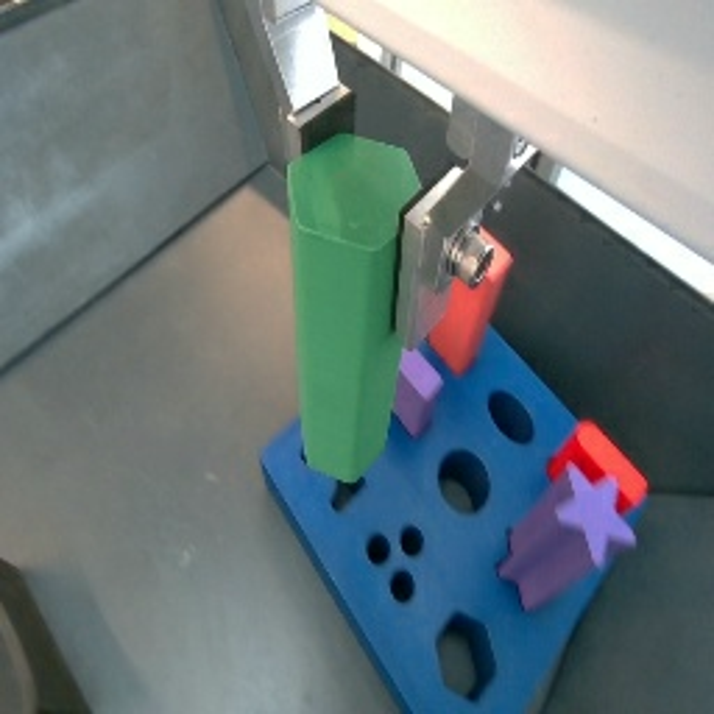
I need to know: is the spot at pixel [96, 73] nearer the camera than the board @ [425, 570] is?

No

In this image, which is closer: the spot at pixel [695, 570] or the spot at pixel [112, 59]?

The spot at pixel [695, 570]

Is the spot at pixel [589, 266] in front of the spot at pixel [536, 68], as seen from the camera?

No

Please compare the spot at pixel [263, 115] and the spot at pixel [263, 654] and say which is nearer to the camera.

The spot at pixel [263, 654]

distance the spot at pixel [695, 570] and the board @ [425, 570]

Roughly 20.4 cm

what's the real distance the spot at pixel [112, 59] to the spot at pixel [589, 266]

Roughly 51.2 cm

